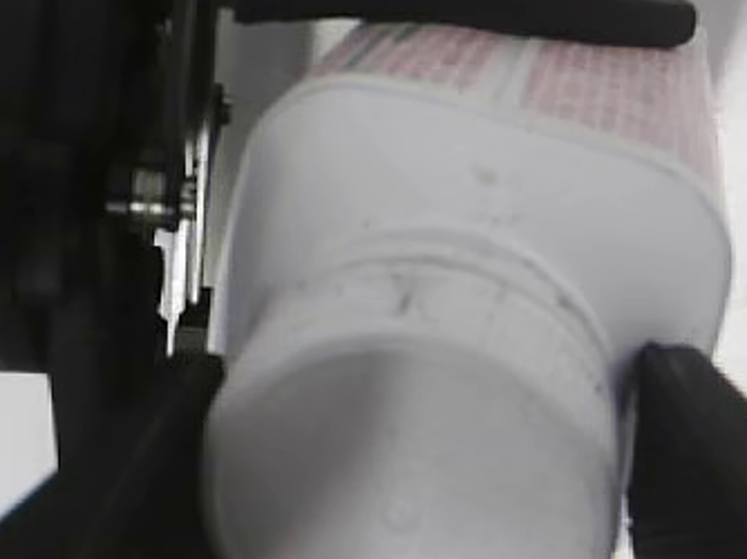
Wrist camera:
Taken left-right from the claw, the cap is located 3 millimeters left.
The distance from the camera to the cap is 95 millimeters.
